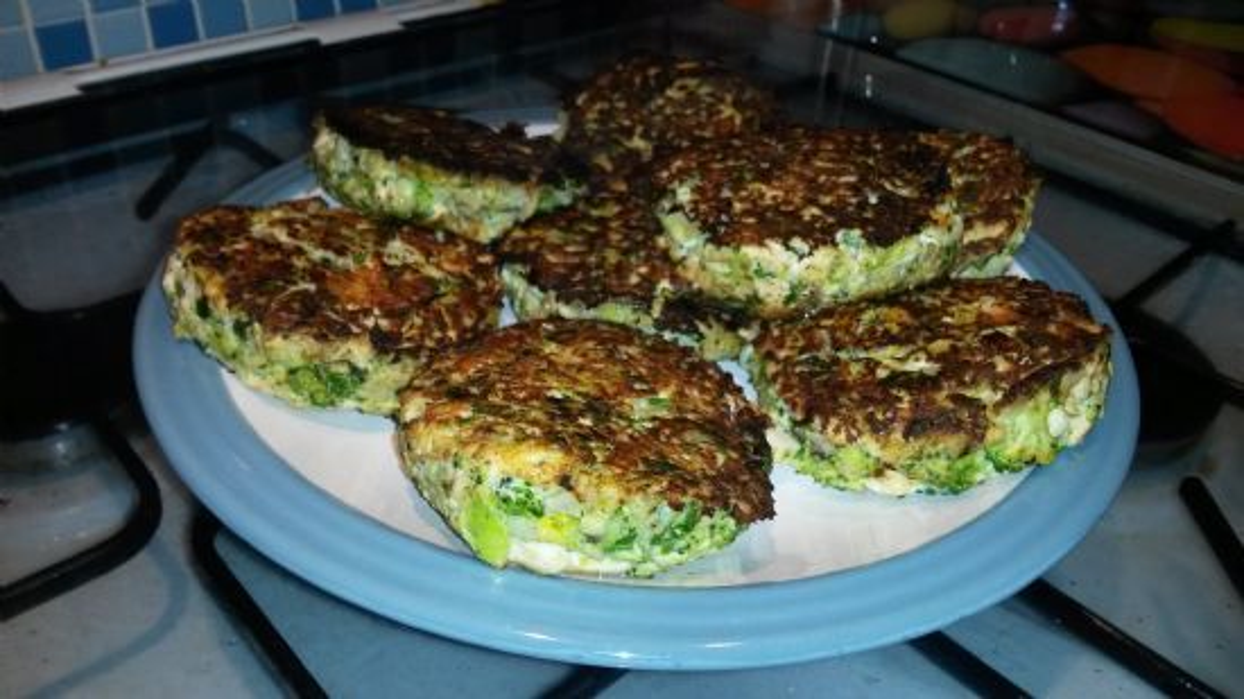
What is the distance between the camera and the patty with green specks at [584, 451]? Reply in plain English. The distance between the lens and the patty with green specks at [584, 451] is 41.3 cm.
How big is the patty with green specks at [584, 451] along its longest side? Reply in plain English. The object referred to as the patty with green specks at [584, 451] is roughly 9.4 cm long.
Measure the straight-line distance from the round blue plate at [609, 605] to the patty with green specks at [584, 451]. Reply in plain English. Going straight from the round blue plate at [609, 605] to the patty with green specks at [584, 451] covers 3.9 cm.
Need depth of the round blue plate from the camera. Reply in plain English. The distance from the camera to the round blue plate is 40.1 cm.
